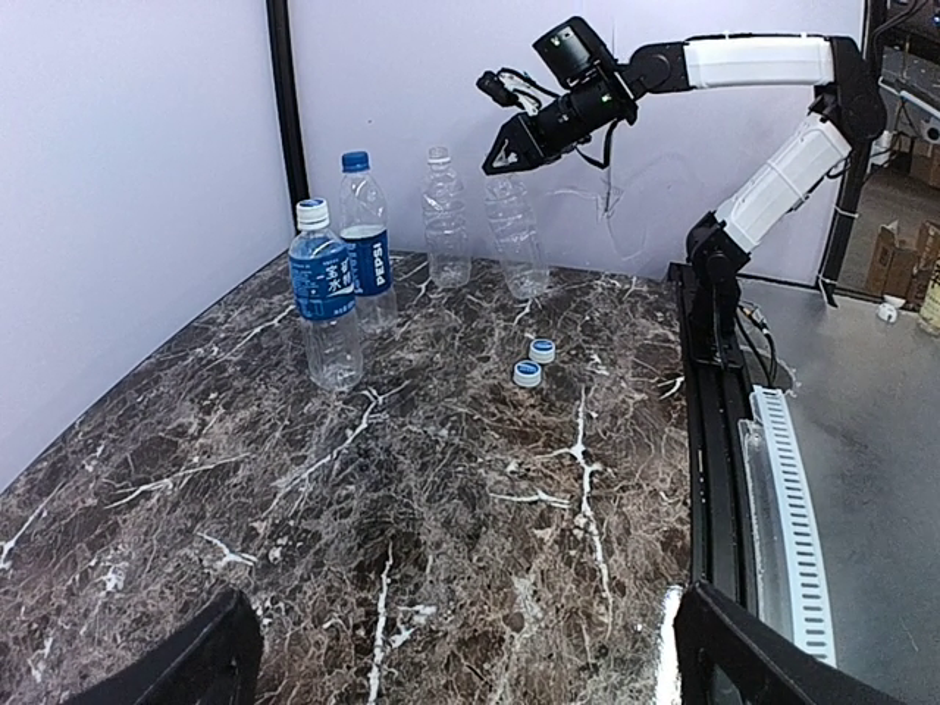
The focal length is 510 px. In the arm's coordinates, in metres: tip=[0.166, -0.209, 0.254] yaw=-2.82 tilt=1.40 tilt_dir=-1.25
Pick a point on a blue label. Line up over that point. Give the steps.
Blue label: at (325, 294)
Where the gripper would land: below the picture
Offset right in the picture ≈ -0.135 m
Offset up in the picture ≈ 0.389 m
Picture right, in the arm's axes = (cos(yaw), sin(yaw)) = (cos(-2.82), sin(-2.82)) = (-0.949, -0.316)
Picture up, in the arm's axes = (-sin(yaw), cos(yaw)) = (0.316, -0.949)
Move = offset right × picture right + offset up × picture up = -0.135 × (-0.949, -0.316) + 0.389 × (0.316, -0.949) = (0.251, -0.327) m
Target = tip + move = (0.166, -0.209) + (0.251, -0.327) = (0.417, -0.536) m
Length of the move = √(0.251² + (-0.327)²) = 0.412 m
Lined up already (within 0.02 m)? 0.412 ≥ 0.02, so no
